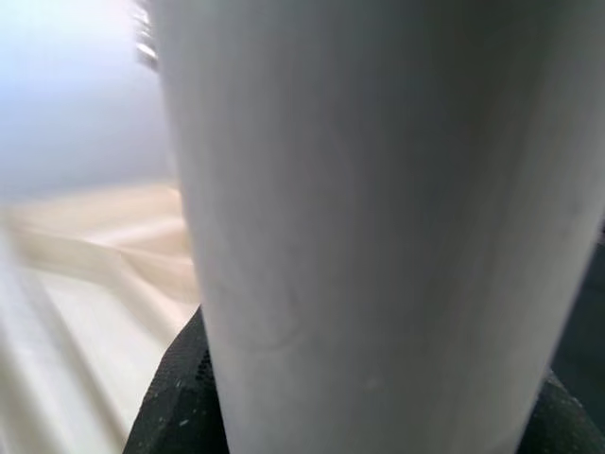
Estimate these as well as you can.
Prompt: Quick one: depth of the leg at (378, 188)?
Response: About 49 mm.

Prompt: What's the distance between the leg at (378, 188) and point (232, 176)?
Response: About 21 mm.

Prompt: What's the camera depth reading for point (436, 330)?
Response: About 56 mm.

